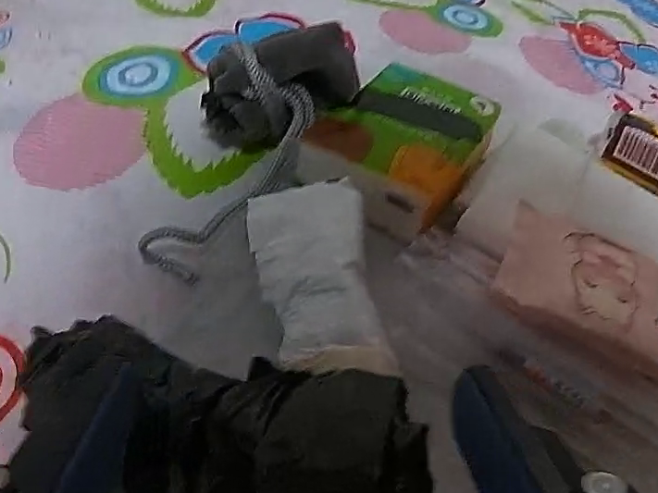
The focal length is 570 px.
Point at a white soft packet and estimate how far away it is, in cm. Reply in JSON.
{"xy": [313, 276], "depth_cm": 15.9}
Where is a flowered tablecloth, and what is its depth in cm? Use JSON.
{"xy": [63, 146], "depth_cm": 21.4}
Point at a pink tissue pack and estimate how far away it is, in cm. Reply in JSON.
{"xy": [572, 303], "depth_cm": 14.1}
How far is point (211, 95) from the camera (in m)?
0.204
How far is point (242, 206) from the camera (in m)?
0.199
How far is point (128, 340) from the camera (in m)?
0.129
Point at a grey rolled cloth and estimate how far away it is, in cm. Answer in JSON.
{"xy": [276, 91], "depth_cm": 19.7}
